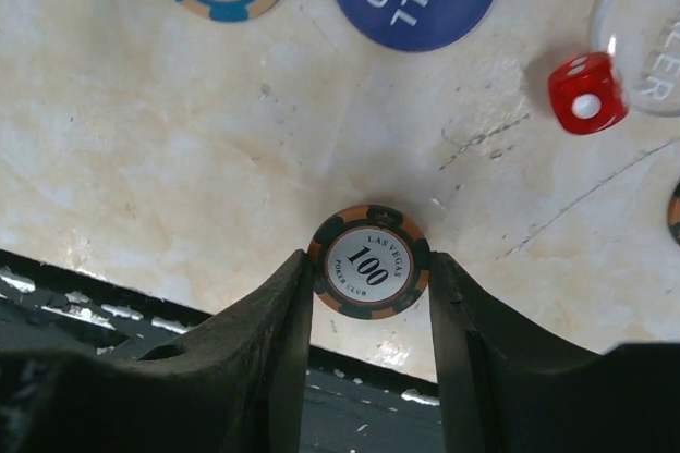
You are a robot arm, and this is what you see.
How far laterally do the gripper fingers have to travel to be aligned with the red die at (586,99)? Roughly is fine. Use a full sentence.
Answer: The sideways correction needed to align the end effector with the red die at (586,99) is 0.06 metres to the right.
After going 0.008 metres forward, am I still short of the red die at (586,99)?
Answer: yes
